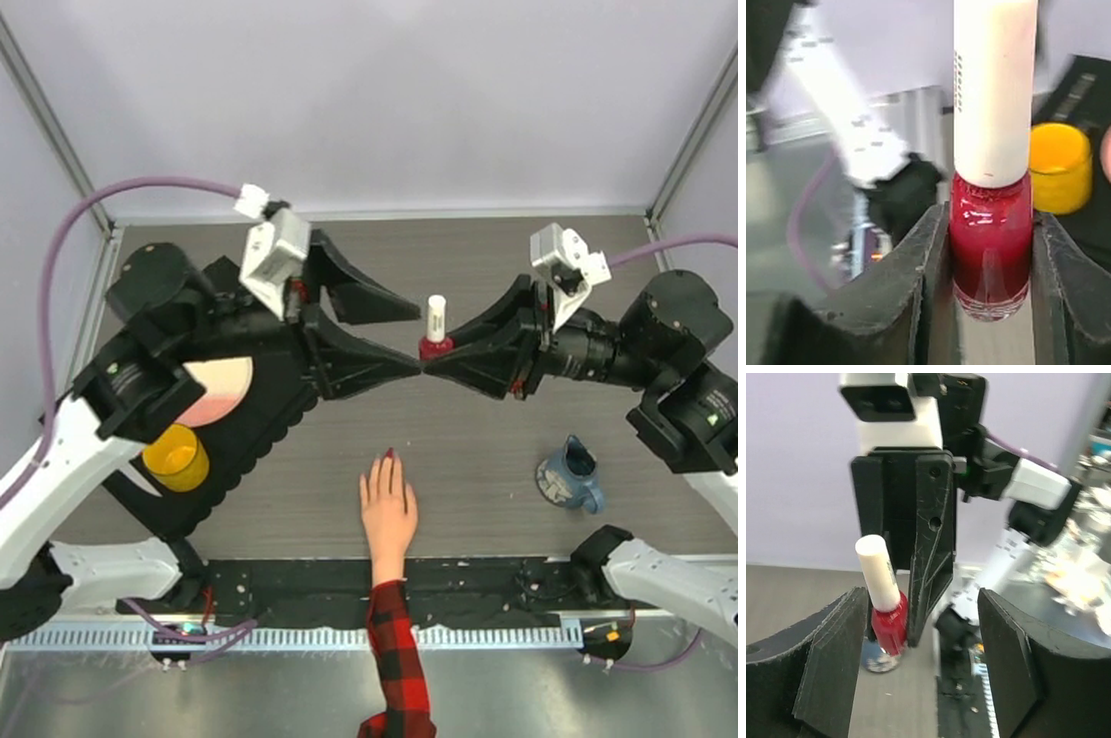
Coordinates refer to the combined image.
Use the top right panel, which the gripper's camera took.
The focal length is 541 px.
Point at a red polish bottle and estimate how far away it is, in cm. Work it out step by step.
Pixel: (990, 240)
Edge pixels: (954, 139), (1028, 141)
Size in pixels = sqrt((1028 - 954)**2 + (141 - 139)**2) = 74 px
Real size ~ 1.6 cm
Depth = focal length * real size / size in pixels = 541 * 1.6 / 74 = 11.7 cm
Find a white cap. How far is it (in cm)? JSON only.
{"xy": [994, 74], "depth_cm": 9.9}
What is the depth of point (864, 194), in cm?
59.1
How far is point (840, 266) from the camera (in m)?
0.690
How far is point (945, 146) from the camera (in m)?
0.816
